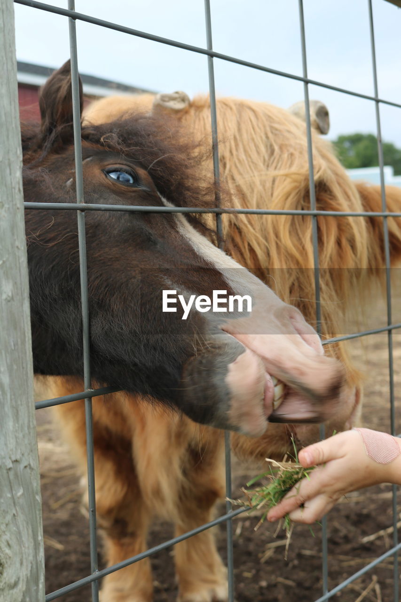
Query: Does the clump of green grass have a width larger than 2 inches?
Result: yep
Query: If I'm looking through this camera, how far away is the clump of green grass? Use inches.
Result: 36.6
